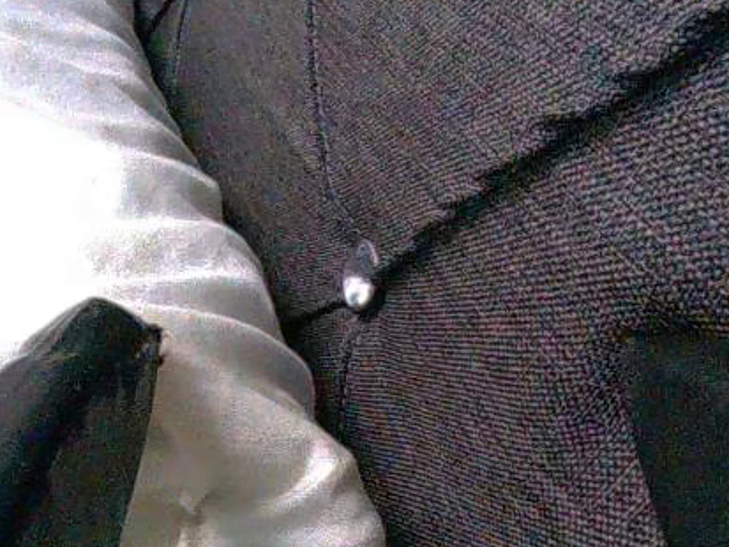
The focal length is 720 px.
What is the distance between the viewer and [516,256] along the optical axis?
0.124 m

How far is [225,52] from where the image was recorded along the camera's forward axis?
0.827 ft

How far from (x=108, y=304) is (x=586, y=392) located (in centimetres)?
7.3

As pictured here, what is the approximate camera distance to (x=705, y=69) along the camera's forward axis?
0.312 ft

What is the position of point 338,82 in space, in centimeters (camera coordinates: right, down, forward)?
(-0.6, -4.5, 17.3)

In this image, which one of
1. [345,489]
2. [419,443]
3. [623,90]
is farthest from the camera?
[419,443]

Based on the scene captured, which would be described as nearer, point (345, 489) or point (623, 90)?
point (623, 90)

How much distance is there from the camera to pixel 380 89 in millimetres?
155

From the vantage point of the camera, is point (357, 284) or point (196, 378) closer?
point (196, 378)

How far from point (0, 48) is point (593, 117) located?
0.163 meters

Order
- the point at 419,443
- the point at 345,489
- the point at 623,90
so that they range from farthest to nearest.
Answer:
1. the point at 419,443
2. the point at 345,489
3. the point at 623,90

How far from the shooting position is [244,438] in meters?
0.112

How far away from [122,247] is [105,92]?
0.296 ft

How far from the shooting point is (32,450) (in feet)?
0.204

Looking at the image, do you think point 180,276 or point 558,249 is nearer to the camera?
point 558,249

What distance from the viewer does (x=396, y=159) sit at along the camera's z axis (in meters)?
0.152

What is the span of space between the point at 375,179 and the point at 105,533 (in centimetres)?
10.1

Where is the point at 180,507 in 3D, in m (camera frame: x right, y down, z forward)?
(-0.027, 0.034, 0.103)

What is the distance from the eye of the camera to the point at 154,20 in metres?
0.356

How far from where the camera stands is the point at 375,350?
6.71 inches

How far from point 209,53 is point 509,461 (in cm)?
20.0

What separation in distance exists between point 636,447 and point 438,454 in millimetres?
55

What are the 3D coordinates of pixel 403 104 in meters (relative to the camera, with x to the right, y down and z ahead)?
(0.008, -0.034, 0.147)
